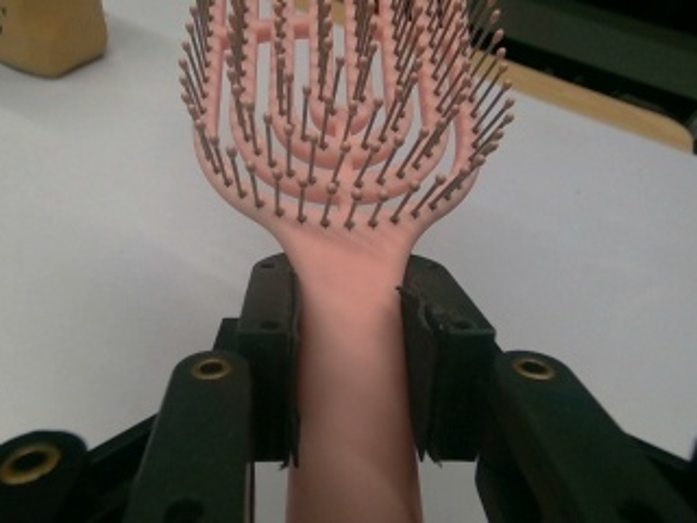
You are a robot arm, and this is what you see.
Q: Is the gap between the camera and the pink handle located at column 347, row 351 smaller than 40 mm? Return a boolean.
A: False
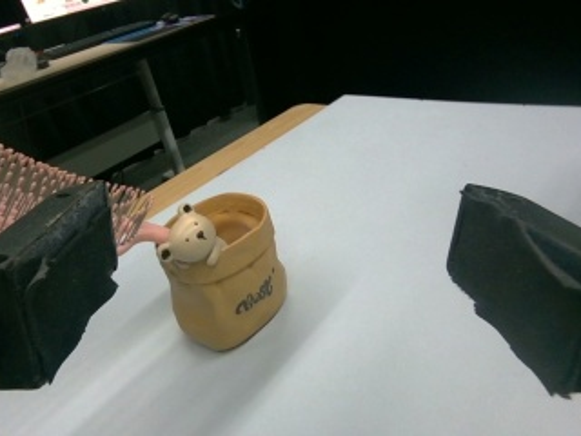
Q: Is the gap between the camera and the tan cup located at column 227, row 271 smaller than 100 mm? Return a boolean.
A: False
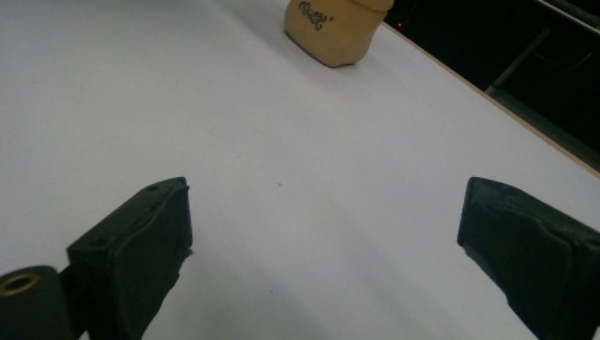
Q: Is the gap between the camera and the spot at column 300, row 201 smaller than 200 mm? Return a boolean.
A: True
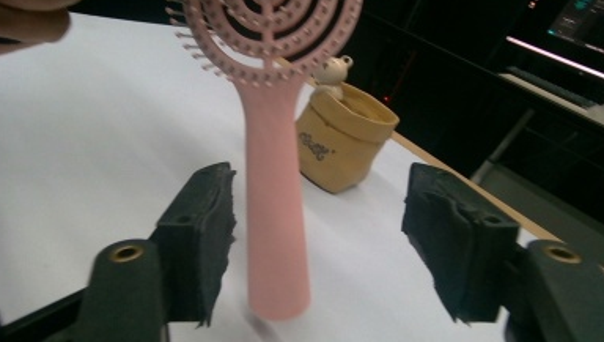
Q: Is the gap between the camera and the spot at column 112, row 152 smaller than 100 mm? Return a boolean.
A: False
